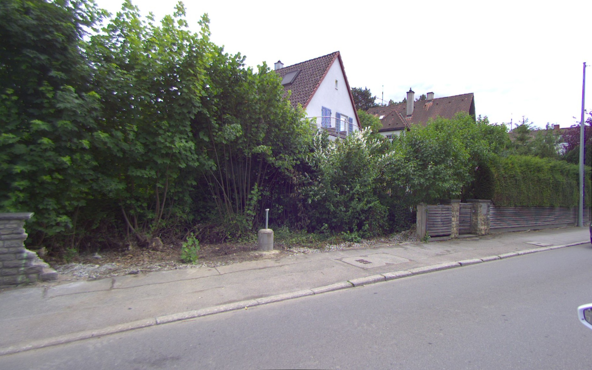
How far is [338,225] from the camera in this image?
390 inches

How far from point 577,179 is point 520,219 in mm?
6135

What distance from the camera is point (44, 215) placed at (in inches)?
216

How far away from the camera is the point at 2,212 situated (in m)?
4.18

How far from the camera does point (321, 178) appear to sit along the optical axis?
11.3 metres

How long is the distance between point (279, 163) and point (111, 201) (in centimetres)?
432

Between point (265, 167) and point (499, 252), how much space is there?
678cm

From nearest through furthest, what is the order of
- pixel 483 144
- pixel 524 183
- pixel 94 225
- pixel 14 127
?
pixel 14 127
pixel 94 225
pixel 483 144
pixel 524 183

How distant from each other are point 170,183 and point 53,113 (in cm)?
288

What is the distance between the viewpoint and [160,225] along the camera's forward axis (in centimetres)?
810

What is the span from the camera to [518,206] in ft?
41.9

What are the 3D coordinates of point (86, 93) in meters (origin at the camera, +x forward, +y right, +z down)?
(5.09, -3.55, -1.51)

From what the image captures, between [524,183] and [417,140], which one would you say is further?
[524,183]

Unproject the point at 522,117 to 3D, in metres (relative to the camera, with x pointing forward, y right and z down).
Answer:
(24.85, 18.32, -5.51)

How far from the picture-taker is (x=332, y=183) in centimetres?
923

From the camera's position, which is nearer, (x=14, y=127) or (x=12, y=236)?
(x=12, y=236)

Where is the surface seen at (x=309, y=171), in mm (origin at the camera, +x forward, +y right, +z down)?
(10508, 386, -520)

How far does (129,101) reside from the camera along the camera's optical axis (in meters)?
6.44

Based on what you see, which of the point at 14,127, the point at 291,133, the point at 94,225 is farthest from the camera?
the point at 291,133

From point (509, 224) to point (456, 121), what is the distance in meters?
4.71

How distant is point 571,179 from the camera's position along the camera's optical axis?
617 inches

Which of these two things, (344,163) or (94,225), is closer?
(94,225)

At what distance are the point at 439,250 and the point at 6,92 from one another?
31.5 ft
